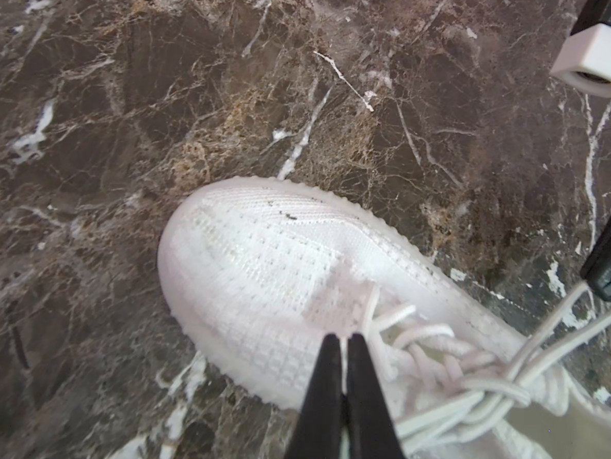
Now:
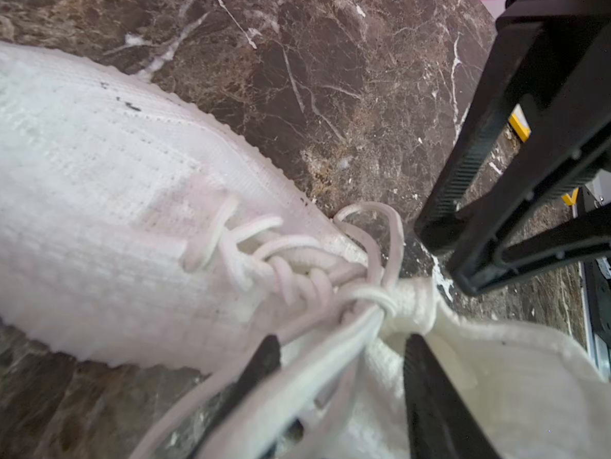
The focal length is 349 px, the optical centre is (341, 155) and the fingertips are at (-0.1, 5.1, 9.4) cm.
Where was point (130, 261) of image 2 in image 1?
[309, 357]
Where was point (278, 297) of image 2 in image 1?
[421, 383]
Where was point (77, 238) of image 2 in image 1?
[275, 341]
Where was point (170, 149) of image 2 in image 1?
[320, 246]
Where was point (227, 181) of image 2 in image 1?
[366, 269]
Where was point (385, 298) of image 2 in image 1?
[516, 393]
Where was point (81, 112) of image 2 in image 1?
[259, 229]
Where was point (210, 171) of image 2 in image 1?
[352, 263]
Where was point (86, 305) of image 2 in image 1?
[283, 380]
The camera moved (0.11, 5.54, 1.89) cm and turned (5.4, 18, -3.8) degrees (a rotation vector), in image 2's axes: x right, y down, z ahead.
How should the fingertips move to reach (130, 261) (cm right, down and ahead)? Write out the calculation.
In image 1: (309, 357)
Lens distortion: small, but non-square pixels can throw off triangulation
Estimated depth ~ 10.0 cm
Right of the camera = (x - centre x) * depth / focal length = (130 - 341) * 10.0 / 349 = -6.0 cm
Down from the camera = (y - centre y) * depth / focal length = (261 - 155) * 10.0 / 349 = 3.0 cm
Offset = (right, down, depth) - fingertips = (-6.0, 3.0, 10.0) - (-0.1, 5.1, 9.4) = (-5.9, -2.1, 0.6) cm
If I closed now, would that point be between the fingertips? no
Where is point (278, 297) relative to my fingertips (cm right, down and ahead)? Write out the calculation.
In image 1: (421, 383)
Lens distortion: small
Without the rotation = (421, 383) rotated by (-5.4, -18, 3.8) degrees = (294, 430)
Parallax in y = 430 - 297 = 133 px
Pixels from centre = 430 - 155 = 275 px
Depth = (focal length * move down - pixels from centre * move ahead) / parallax = (349 * 5.54 - 275 * 1.89) / 133 = (1933.46 - 519.75) / 133 = 1413.71 / 133 = 10.6 cm
Right of the camera ~ -1.9 cm
Down from the camera ~ 4.1 cm
Offset = (right, down, depth) - fingertips = (-1.9, 4.1, 10.6) - (-0.1, 5.1, 9.4) = (-1.8, -1.0, 1.2) cm
If I closed now, would that point be between the fingertips? no
